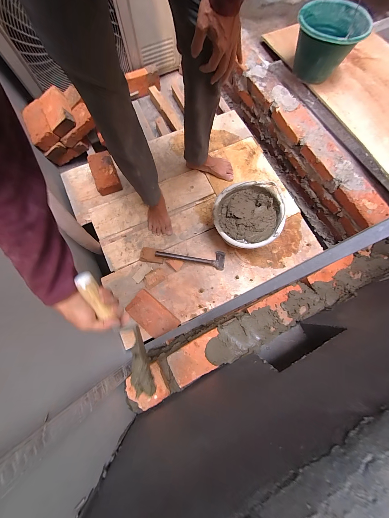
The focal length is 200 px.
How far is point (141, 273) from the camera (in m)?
0.791
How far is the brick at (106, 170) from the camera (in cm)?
89.3
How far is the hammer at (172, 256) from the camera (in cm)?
77.8
